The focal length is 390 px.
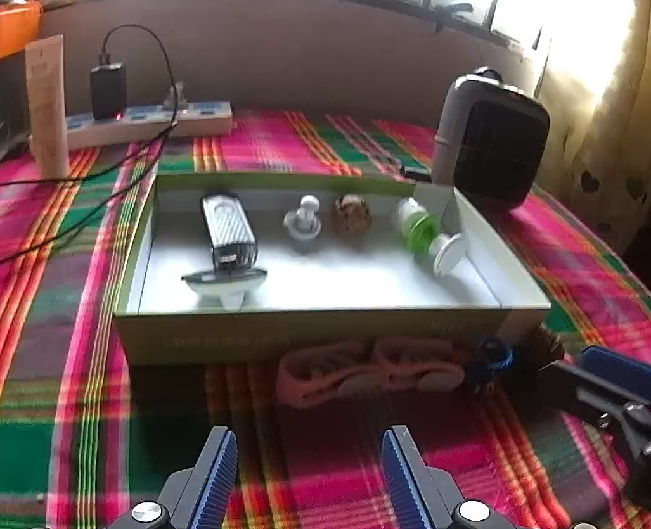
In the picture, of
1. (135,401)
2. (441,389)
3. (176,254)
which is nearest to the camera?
(135,401)

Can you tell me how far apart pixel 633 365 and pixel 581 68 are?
0.768 m

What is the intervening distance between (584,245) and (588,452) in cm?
30.7

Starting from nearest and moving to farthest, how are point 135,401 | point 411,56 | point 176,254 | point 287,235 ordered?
point 135,401 < point 176,254 < point 287,235 < point 411,56

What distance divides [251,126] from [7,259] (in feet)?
1.127

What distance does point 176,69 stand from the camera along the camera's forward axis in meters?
0.539

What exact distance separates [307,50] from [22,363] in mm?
598

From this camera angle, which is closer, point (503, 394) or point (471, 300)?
point (503, 394)

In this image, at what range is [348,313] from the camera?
175 mm

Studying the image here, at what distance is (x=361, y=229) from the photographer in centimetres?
28.0

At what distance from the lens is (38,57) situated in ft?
0.808

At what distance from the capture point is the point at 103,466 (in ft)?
0.416

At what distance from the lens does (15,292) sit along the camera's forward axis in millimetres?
194

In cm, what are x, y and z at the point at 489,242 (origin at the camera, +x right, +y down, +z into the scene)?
(12.2, -2.0, 27.4)

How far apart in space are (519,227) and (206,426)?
362 millimetres

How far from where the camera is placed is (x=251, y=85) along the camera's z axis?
0.589m

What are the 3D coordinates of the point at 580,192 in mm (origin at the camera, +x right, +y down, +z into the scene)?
(558, -184, 723)

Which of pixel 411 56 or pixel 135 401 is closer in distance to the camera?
pixel 135 401

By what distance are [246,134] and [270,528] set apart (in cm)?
42.6

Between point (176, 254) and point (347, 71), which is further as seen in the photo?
point (347, 71)

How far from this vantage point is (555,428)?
18.1 centimetres

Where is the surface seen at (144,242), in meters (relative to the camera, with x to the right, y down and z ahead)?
(-0.108, -0.017, 0.219)

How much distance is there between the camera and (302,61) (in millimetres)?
587
